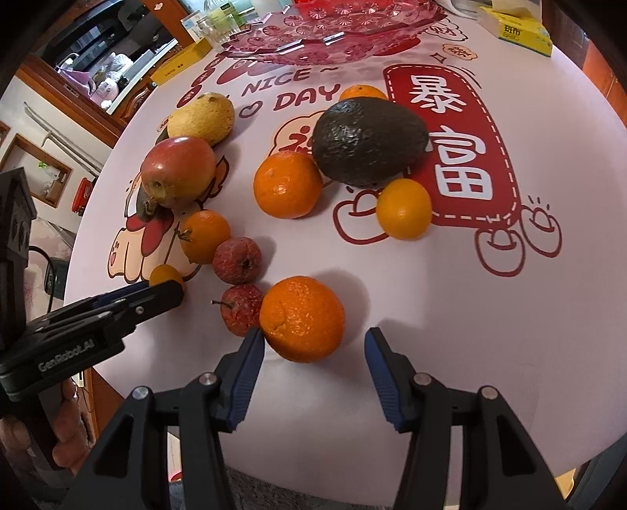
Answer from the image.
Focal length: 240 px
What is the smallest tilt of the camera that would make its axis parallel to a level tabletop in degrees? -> 65
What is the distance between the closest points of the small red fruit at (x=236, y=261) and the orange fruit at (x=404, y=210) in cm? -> 7.4
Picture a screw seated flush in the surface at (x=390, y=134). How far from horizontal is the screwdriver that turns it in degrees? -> 50
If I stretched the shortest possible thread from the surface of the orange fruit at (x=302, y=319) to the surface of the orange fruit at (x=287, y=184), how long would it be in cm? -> 4.3
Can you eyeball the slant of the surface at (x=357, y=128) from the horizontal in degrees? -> 19
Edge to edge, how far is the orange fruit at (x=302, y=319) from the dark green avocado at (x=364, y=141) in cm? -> 5.9
